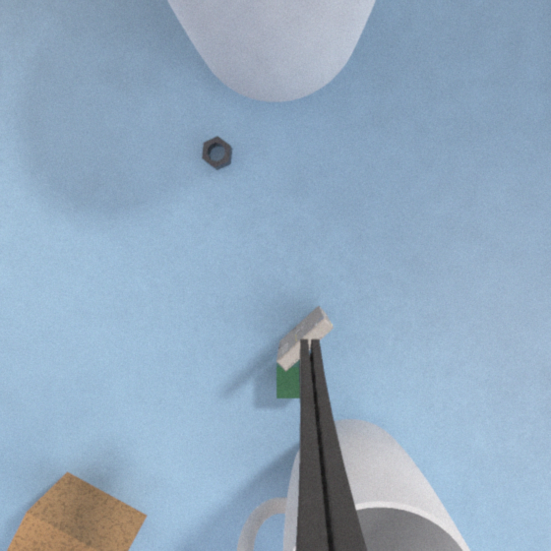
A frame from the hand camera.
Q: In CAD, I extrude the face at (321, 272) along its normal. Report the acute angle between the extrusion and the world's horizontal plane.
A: 90°.
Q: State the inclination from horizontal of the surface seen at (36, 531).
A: 0°.
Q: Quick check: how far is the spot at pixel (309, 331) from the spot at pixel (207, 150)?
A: 14.5 cm.
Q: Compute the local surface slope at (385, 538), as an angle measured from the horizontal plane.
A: 84°.
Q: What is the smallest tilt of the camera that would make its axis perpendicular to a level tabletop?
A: 5°.
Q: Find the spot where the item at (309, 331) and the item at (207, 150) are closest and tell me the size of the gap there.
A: 12.1 cm.
